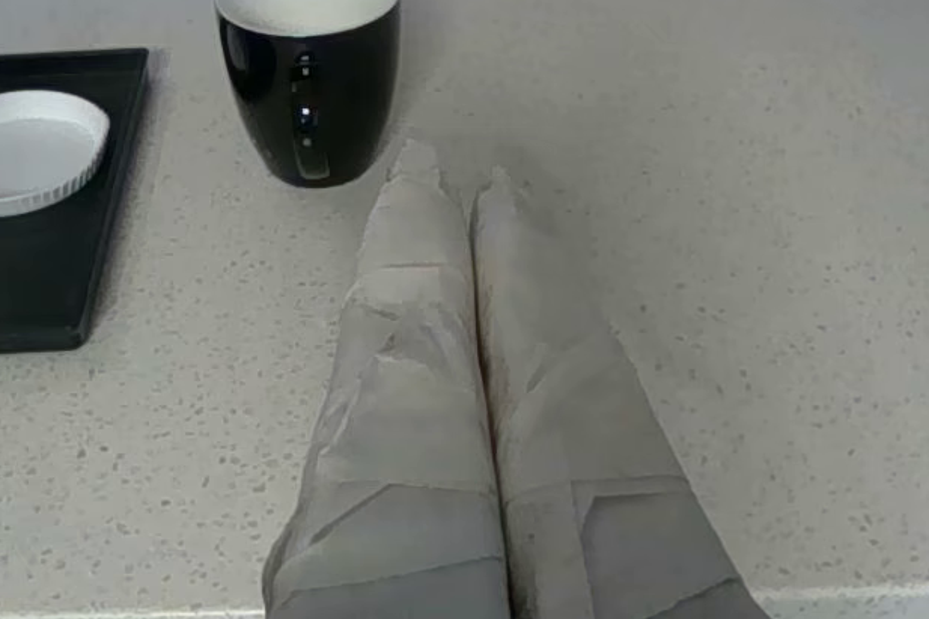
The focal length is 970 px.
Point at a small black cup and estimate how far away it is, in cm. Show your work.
Location: (307, 6)
Edges: (228, 70), (395, 70)
Span in pixels = 395 − 228 = 167 px
True span ≈ 7.9 cm
Distance from the camera = focal length × true span / span in pixels = 970 × 7.9 / 167 = 45.9 cm
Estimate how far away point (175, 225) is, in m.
0.48
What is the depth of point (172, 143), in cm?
53.5
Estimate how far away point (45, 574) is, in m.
0.34
